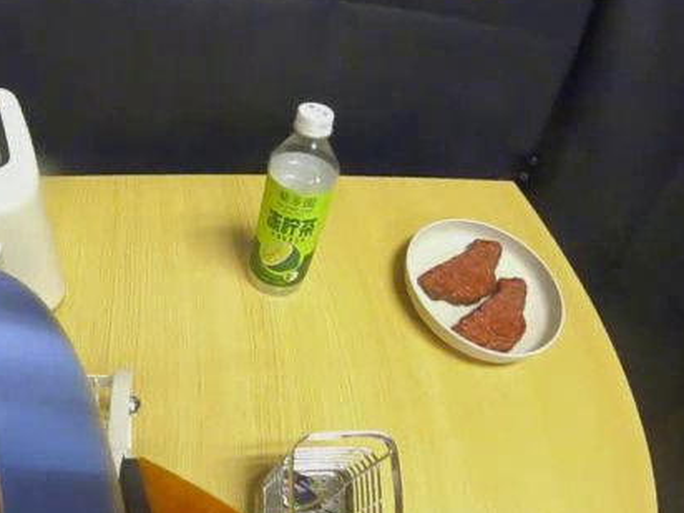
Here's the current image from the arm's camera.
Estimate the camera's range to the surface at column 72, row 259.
49.3 centimetres
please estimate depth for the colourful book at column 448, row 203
no colourful book in this image
